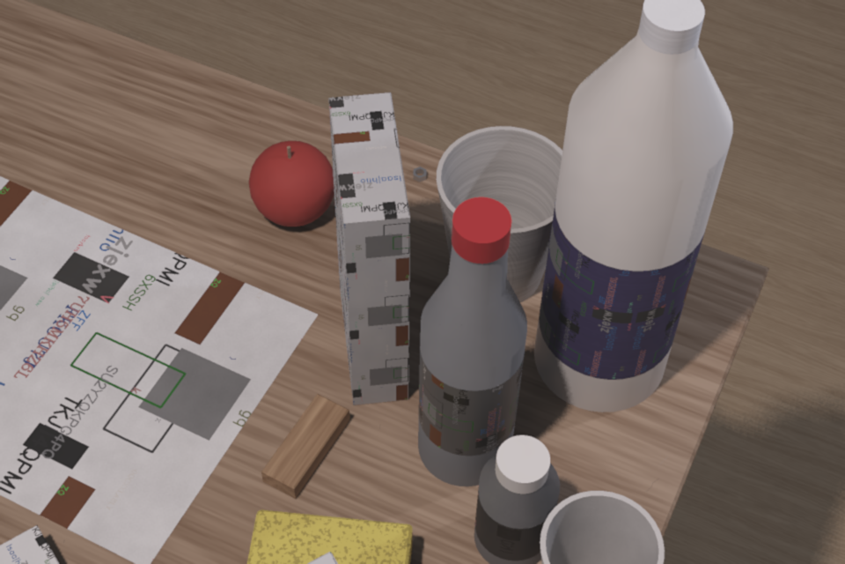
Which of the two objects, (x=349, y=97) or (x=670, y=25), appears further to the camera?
(x=349, y=97)

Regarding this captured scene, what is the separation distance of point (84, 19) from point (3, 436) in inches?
65.83

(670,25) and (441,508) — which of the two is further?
(441,508)

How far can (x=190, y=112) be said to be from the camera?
1054 millimetres

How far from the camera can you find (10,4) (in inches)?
44.12

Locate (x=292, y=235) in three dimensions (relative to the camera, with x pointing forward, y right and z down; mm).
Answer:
(986, -92, -33)

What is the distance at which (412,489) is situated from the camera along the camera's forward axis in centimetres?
86.9

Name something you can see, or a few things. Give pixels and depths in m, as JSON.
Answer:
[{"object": "block", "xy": [305, 446], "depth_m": 0.868}, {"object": "box", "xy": [371, 245], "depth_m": 0.768}]

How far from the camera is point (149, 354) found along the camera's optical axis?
925 millimetres

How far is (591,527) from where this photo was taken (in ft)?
2.62

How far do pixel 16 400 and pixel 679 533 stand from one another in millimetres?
1169

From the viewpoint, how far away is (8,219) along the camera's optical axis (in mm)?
990

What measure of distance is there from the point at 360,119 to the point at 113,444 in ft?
0.89

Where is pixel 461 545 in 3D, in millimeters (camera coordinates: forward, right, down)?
(847, 24, 161)

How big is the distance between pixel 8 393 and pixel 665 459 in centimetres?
42.9

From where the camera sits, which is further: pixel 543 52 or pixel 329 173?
pixel 543 52

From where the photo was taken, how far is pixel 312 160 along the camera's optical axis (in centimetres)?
95.7

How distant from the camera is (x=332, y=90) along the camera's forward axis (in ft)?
7.67
